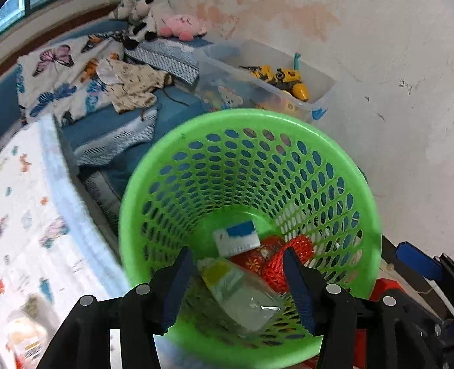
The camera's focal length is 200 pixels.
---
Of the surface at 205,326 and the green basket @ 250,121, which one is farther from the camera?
The green basket @ 250,121 is further.
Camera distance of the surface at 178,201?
Close to 0.272 meters.
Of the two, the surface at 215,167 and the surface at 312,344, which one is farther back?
Probably the surface at 215,167.
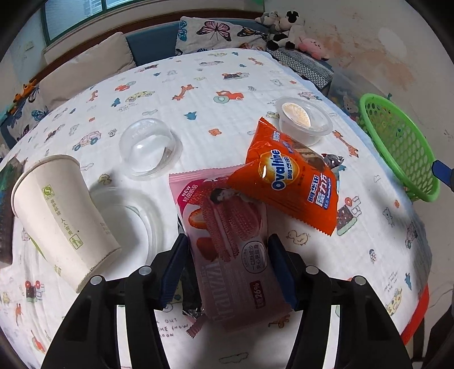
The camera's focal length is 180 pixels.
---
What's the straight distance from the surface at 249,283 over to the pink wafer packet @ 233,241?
About 0.028 meters.
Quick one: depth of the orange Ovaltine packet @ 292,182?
That's 0.114 meters.
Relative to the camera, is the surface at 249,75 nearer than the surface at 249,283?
no
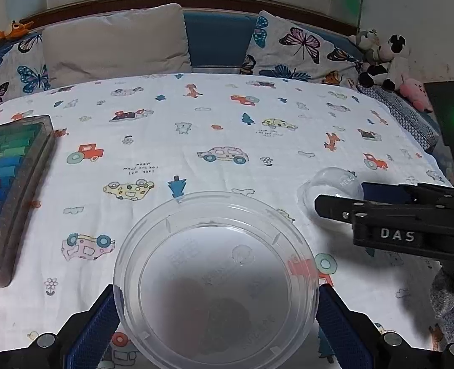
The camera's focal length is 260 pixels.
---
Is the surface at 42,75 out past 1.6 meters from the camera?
no
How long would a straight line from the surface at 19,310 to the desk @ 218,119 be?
I'd say 0.307 meters.
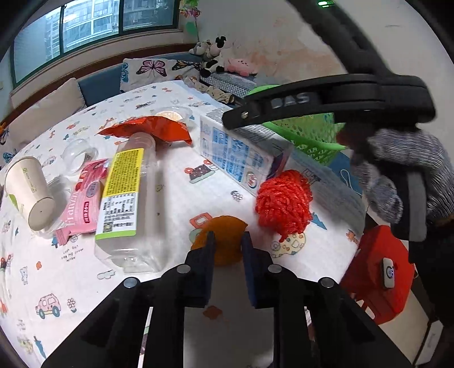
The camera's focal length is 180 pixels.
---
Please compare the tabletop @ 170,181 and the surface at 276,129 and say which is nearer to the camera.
The tabletop @ 170,181 sits closer.
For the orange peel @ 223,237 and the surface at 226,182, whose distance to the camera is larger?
The more distant is the surface at 226,182.
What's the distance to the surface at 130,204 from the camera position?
Its depth is about 0.115 meters.
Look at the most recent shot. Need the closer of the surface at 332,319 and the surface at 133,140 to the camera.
The surface at 332,319 is in front.
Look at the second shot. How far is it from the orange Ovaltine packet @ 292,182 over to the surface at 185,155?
0.109 meters
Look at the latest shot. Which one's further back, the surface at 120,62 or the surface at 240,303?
I think the surface at 120,62.
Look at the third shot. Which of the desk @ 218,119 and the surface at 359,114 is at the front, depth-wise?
The desk @ 218,119 is nearer the lens.
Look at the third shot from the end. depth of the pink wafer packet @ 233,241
It's about 0.103 meters away.
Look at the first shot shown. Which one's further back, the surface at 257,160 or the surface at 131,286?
The surface at 257,160 is deeper.
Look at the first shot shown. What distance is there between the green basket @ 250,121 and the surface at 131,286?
About 0.213 meters apart.
